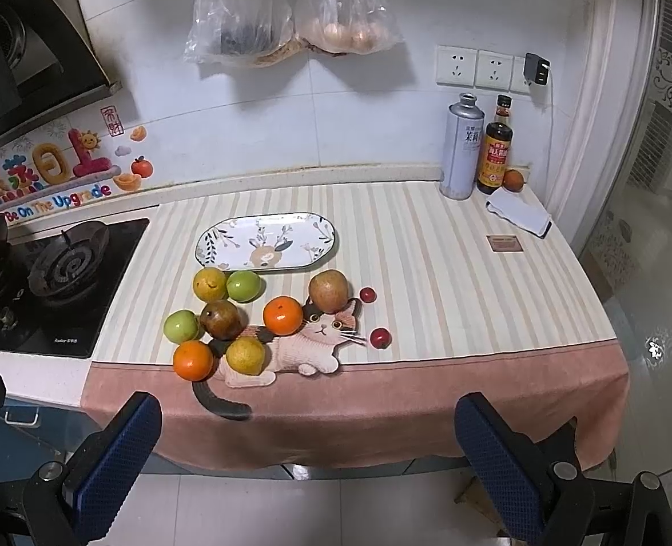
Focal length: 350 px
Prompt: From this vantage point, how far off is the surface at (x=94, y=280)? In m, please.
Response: 0.665 meters, roughly.

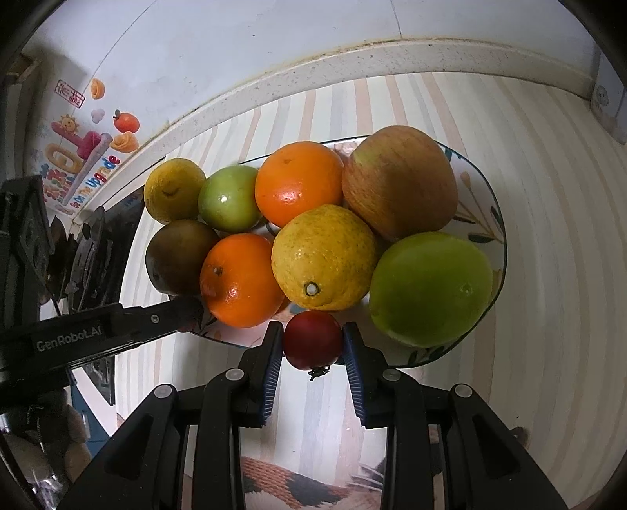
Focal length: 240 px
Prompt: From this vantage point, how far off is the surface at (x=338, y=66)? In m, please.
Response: 0.212 meters, roughly.

